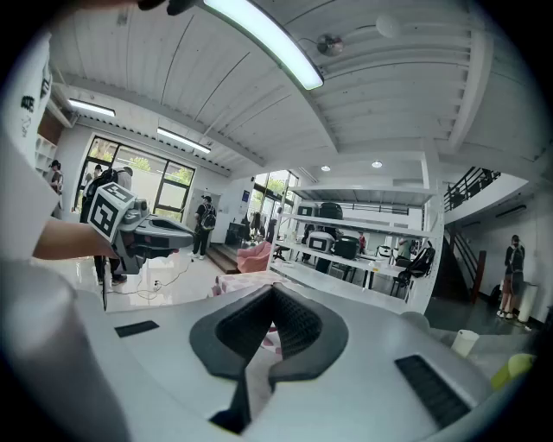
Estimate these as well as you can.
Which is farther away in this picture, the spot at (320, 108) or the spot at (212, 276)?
the spot at (212, 276)
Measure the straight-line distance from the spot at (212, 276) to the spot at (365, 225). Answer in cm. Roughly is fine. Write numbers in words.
two hundred seventy-four centimetres
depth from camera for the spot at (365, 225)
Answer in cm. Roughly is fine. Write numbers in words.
one hundred twenty-one centimetres
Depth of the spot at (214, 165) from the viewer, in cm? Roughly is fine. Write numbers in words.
four hundred fifteen centimetres
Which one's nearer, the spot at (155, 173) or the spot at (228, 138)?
the spot at (228, 138)
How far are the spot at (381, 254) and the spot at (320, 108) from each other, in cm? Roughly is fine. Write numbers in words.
six hundred fifty-one centimetres
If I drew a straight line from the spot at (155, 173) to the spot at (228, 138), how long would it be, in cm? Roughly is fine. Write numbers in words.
two hundred seventy-six centimetres
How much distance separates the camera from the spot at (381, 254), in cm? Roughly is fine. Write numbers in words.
five hundred one centimetres
